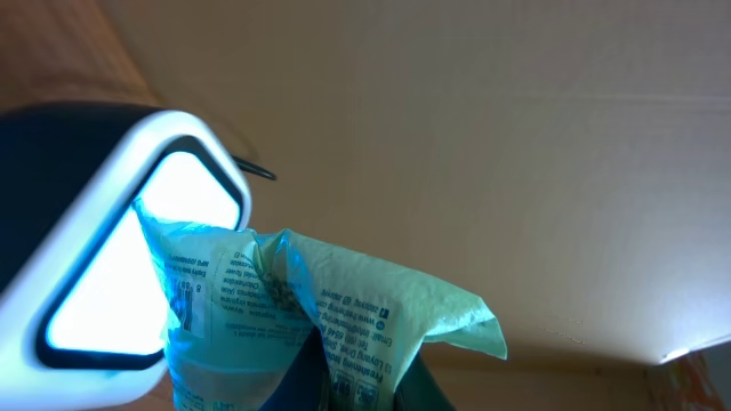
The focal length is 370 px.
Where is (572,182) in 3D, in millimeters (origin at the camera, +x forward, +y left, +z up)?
(287, -164, 18)

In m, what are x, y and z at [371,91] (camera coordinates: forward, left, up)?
(0.234, -0.006, 0.071)

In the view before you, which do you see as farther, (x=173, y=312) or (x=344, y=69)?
(x=344, y=69)

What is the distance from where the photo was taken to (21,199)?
10.8 centimetres

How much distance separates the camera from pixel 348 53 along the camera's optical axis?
213mm

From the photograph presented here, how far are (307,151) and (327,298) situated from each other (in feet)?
0.699

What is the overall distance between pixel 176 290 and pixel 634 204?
0.344m

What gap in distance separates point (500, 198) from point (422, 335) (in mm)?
262

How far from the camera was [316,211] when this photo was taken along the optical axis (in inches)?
13.86

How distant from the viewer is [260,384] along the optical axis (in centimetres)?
10.3

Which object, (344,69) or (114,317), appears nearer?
(114,317)

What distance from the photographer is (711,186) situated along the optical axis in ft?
0.916

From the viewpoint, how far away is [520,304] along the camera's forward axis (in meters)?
0.502

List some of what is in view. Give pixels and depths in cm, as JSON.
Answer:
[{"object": "barcode", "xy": [184, 307], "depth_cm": 10.4}, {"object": "pale green printed packet", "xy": [332, 308], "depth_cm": 8.1}, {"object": "white scanner", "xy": [104, 230], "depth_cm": 11.3}]

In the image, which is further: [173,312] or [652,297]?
[652,297]

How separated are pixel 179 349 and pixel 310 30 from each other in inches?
6.72

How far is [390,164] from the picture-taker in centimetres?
28.9

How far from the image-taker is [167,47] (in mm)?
220
